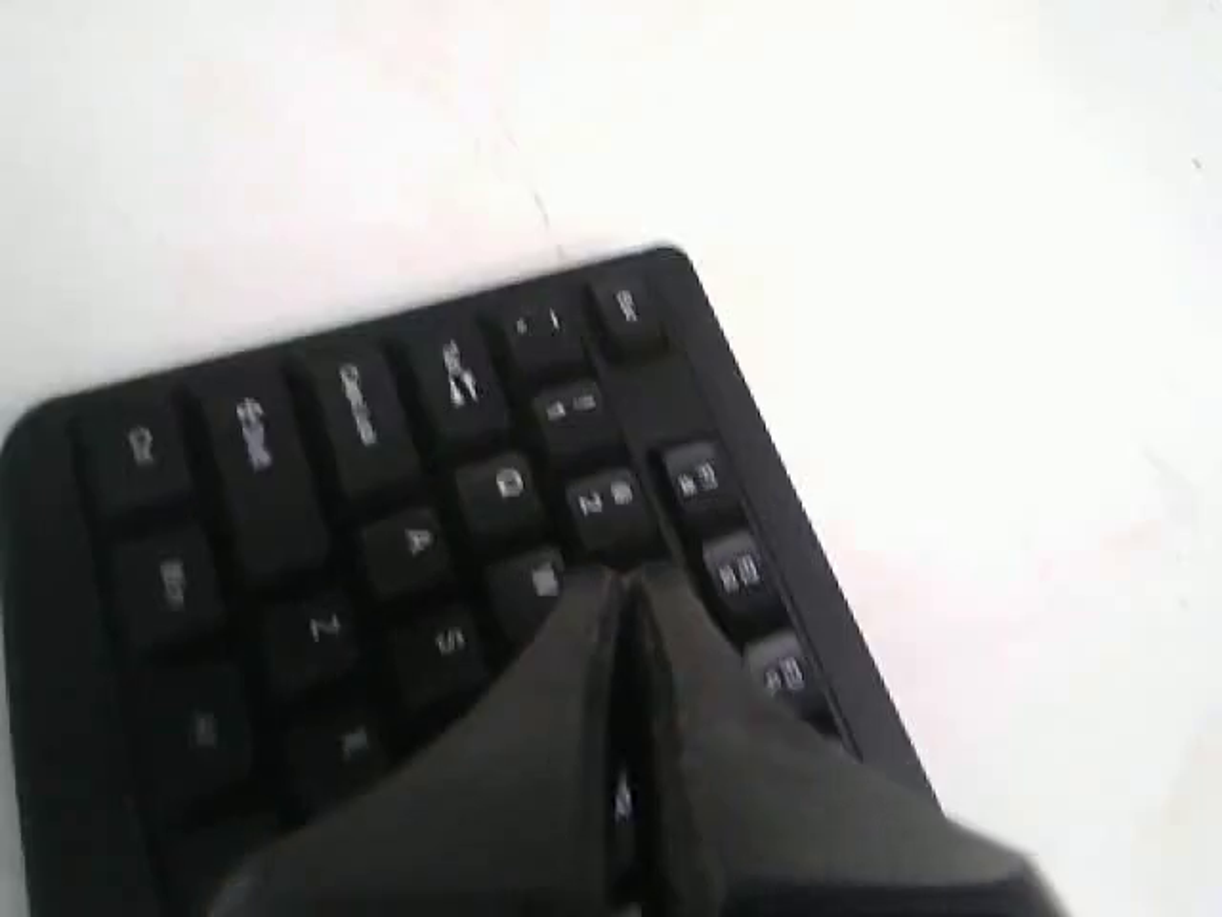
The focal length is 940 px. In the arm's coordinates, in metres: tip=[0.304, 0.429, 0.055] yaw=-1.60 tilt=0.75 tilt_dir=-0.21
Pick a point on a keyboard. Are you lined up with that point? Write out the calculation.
Keyboard: at (281, 553)
Where the gripper would land, going straight down: (550, 719)
Error right in the picture ≈ -0.051 m
Error up in the picture ≈ 0.025 m
Picture right, in the arm's axes = (cos(yaw), sin(yaw)) = (cos(-1.60), sin(-1.60)) = (-0.029, -1.000)
Picture up, in the arm's axes = (-sin(yaw), cos(yaw)) = (1.000, -0.029)
Move = error right × picture right + error up × picture up = -0.051 × (-0.029, -1.000) + 0.025 × (1.000, -0.029) = (0.026, 0.050) m
New position = tip + move = (0.304, 0.429) + (0.026, 0.050) = (0.330, 0.479) m
Distance to move = √(0.026² + 0.050²) = 0.056 m
Lined up (within 0.02 m)? 0.056 ≥ 0.02, so no
